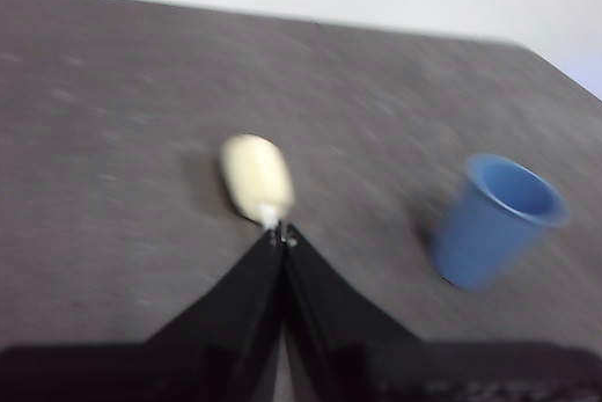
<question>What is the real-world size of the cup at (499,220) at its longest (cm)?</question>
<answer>12.3</answer>
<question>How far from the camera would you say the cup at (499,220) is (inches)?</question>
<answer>16.7</answer>
